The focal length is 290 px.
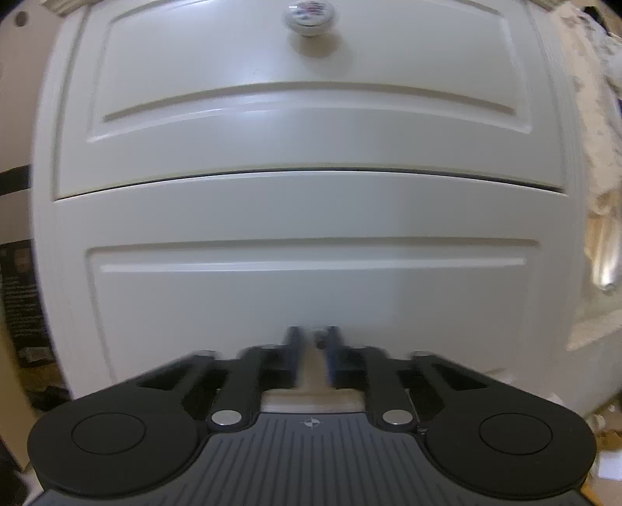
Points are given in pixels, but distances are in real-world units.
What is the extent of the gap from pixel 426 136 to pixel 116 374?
0.895 ft

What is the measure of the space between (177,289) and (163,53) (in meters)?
0.160

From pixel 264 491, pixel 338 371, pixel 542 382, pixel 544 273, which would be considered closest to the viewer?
pixel 264 491

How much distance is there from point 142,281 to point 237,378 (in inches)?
4.75

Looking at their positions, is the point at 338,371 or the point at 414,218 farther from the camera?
the point at 414,218

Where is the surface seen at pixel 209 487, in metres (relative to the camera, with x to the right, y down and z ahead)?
(-0.019, 0.042, 0.040)

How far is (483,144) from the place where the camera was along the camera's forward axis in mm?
152

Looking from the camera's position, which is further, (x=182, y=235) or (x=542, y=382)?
(x=542, y=382)

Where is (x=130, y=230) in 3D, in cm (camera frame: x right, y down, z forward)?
(-11.3, -2.0, 15.6)

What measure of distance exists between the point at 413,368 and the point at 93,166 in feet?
0.723

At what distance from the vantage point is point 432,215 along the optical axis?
157mm

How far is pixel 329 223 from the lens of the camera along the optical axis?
6.18 inches

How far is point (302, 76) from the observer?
14.5 centimetres

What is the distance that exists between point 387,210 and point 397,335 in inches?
3.00

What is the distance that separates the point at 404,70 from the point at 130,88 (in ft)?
0.594

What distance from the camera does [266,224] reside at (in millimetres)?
157

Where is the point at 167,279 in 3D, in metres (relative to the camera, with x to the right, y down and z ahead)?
(-0.087, 0.010, 0.162)

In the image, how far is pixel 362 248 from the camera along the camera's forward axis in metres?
0.160

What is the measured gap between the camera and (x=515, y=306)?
16.9 centimetres

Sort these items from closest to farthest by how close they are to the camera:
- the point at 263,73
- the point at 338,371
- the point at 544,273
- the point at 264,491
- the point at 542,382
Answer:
1. the point at 264,491
2. the point at 338,371
3. the point at 263,73
4. the point at 544,273
5. the point at 542,382

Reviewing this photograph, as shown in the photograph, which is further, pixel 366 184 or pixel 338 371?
pixel 366 184

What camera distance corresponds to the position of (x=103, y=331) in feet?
0.552

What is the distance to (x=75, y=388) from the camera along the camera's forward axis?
0.179 m
